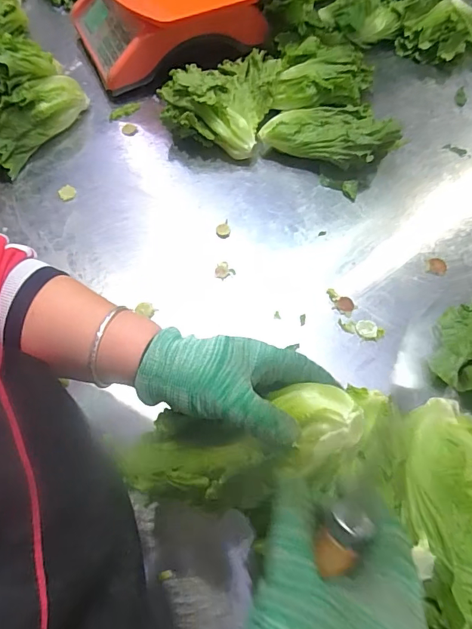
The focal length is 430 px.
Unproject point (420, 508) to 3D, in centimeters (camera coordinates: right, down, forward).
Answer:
(13.8, 14.5, 36.5)

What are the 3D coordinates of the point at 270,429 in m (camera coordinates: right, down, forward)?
(0.019, 0.066, 0.270)

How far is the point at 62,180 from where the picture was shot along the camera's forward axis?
610 mm

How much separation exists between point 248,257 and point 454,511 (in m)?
0.336

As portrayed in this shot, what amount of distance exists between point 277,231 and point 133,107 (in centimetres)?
34.0

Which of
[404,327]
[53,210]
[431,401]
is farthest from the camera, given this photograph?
[53,210]

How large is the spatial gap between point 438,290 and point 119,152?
0.490 meters

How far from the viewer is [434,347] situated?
20.21 inches

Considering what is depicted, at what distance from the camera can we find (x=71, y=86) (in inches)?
24.71

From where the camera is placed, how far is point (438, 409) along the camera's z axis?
1.405ft

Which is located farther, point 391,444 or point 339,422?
point 391,444

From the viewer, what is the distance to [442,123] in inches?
27.03

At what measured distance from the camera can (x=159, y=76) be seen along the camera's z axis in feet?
2.197

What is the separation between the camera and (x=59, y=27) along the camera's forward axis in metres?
0.797

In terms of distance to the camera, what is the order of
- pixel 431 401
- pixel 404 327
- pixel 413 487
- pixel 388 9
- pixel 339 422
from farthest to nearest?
pixel 388 9 → pixel 404 327 → pixel 431 401 → pixel 413 487 → pixel 339 422

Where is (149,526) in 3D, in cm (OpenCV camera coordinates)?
(-8.5, 19.8, 42.8)

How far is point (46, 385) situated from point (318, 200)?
453 millimetres

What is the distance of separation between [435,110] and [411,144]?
10.4 cm

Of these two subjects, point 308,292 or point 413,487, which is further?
point 308,292

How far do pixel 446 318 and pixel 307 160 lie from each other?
0.285 m

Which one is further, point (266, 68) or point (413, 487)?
point (266, 68)

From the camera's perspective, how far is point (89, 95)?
27.26 inches

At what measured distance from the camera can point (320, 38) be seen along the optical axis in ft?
2.281
